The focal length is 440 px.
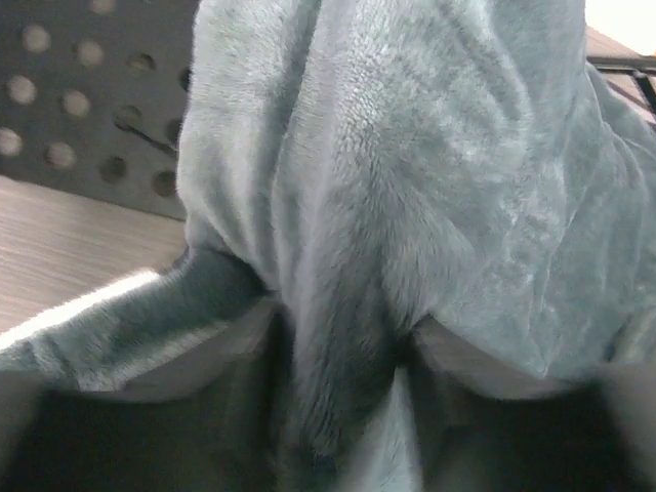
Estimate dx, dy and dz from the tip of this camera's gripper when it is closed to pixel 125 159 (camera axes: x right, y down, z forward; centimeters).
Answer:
(-16.6, -8.8, 21.2)

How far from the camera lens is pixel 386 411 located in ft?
0.396

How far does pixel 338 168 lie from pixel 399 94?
2.7 centimetres

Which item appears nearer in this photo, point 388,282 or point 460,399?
point 460,399

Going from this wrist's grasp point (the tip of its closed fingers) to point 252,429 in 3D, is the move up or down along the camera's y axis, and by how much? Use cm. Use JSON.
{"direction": "down", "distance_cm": 2.5}

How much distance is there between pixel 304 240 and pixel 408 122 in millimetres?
43

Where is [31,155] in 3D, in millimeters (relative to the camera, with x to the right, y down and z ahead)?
(-238, -73, 363)

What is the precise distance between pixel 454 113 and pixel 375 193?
0.037 meters

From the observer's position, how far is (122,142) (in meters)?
0.361

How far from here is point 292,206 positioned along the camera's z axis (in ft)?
0.414

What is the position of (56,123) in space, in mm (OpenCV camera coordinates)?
(-216, -98, 362)

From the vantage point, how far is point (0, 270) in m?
0.369

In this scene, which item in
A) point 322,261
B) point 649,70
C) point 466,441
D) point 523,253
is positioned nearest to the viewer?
point 466,441

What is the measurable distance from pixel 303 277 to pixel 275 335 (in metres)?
0.019

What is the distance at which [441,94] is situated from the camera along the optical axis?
0.413ft

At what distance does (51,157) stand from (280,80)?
314 mm

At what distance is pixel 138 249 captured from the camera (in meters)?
0.393

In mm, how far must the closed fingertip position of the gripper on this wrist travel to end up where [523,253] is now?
86

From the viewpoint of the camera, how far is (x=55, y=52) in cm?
36.1

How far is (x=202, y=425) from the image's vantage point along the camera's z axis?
7.0cm

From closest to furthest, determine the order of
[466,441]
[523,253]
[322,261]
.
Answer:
1. [466,441]
2. [322,261]
3. [523,253]

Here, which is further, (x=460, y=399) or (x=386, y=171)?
(x=386, y=171)

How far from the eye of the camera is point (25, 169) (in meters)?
0.365

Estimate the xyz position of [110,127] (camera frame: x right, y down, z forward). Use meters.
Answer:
(-0.174, -0.095, 0.361)

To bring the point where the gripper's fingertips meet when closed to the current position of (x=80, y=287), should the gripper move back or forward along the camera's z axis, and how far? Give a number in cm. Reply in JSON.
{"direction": "forward", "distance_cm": 23.3}

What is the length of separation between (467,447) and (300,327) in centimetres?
5.9

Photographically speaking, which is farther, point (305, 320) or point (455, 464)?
point (305, 320)
